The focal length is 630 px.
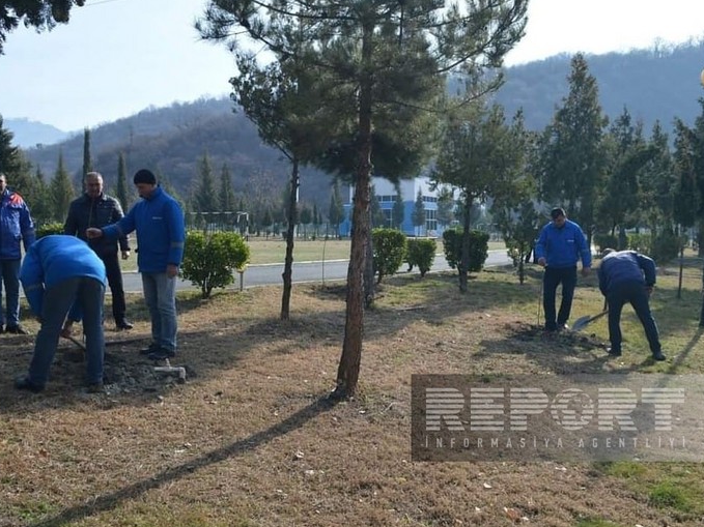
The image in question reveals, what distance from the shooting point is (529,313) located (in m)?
12.2

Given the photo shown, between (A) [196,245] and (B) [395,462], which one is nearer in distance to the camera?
(B) [395,462]

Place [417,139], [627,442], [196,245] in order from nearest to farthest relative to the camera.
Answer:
[627,442]
[417,139]
[196,245]

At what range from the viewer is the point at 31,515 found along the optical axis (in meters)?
3.35

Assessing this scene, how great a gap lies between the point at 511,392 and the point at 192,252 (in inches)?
232

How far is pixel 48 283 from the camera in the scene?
183 inches

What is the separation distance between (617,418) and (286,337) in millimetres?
4089

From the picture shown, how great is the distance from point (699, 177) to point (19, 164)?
37.6 meters

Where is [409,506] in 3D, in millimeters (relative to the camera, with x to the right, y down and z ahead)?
(345, 1478, 3806)

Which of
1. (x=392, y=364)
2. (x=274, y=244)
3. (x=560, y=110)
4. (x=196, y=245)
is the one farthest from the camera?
(x=274, y=244)

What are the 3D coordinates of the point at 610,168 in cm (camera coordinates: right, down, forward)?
(1045, -386, 2561)

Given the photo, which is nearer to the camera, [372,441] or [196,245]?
[372,441]

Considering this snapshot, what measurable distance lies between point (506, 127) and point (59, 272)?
1399 centimetres

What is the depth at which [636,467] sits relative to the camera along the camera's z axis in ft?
15.1

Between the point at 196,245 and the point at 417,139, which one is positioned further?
the point at 196,245

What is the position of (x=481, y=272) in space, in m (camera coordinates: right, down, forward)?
(4.32, 0.31, 21.02)

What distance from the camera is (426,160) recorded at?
12.5 metres

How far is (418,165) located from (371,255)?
6.44 ft

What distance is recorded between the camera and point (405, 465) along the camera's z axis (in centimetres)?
439

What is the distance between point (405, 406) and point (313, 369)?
1.37 m

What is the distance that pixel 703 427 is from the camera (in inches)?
220

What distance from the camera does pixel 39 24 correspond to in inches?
250

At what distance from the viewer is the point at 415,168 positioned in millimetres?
12164
